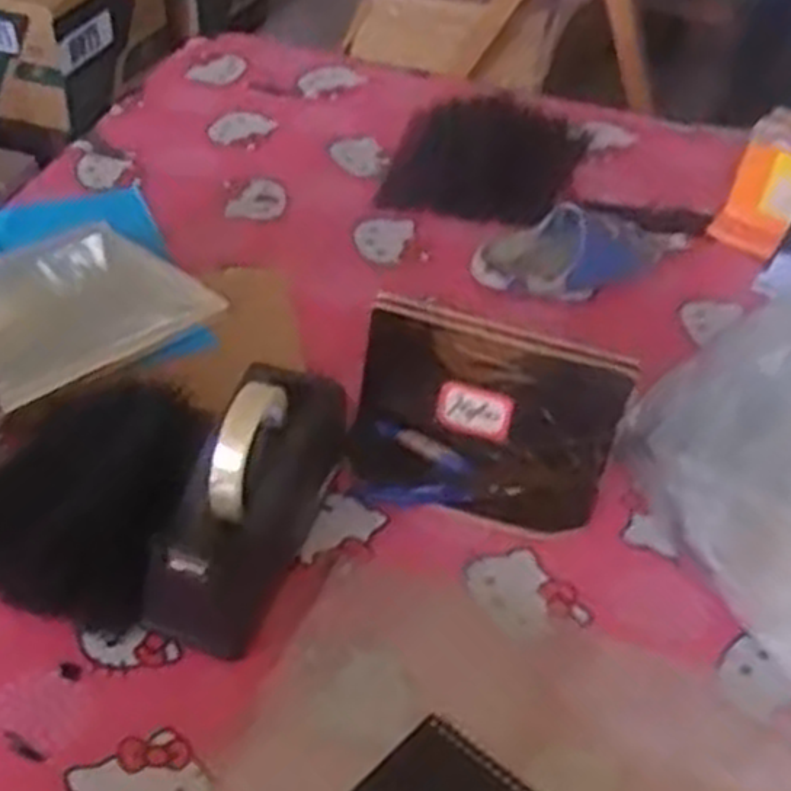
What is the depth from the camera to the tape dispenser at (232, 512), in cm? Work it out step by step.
Edges: (312, 372), (181, 647)
Physical span across the view ≈ 21.3 cm
Apparent span = sqrt((312 - 181)^2 + (647 - 372)^2) = 305 px
Focal length ≈ 1090 px
Distance = focal length * physical span / apparent span = 1090 * 21.3 / 305 = 76.1 cm
